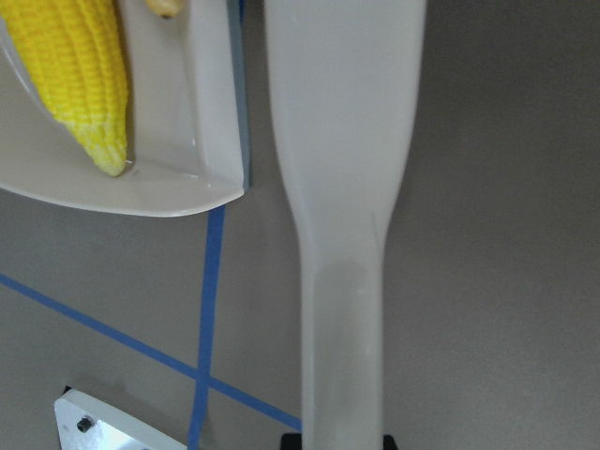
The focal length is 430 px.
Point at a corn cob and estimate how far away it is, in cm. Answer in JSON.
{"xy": [66, 39], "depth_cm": 19.6}
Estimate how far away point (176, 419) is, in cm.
32.5
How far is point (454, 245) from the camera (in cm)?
19.0
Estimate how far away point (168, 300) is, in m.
0.279
